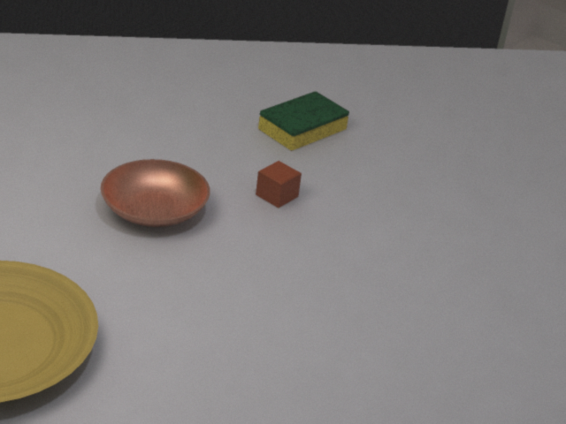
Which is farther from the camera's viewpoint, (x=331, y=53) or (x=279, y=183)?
(x=331, y=53)

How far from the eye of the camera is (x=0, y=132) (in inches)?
46.42

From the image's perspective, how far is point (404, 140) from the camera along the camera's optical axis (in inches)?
49.53

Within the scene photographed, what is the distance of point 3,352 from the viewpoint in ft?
2.92

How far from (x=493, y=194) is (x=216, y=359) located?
424 millimetres

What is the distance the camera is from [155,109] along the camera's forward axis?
125.7 cm

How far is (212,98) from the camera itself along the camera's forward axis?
4.246ft

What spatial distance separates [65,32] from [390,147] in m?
2.07

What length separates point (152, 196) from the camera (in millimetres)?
1101

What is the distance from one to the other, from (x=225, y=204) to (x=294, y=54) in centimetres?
37.8

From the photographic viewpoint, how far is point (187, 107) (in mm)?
1270

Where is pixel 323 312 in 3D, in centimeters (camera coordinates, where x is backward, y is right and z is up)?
(-98.2, 3.8, -9.4)

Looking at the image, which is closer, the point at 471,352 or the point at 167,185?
the point at 471,352

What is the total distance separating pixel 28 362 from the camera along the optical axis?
88.3 cm

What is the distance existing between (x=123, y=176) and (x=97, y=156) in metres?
0.07

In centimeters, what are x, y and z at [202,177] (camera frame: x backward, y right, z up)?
(-109.9, -8.4, 3.6)

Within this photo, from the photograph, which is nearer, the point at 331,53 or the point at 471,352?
the point at 471,352
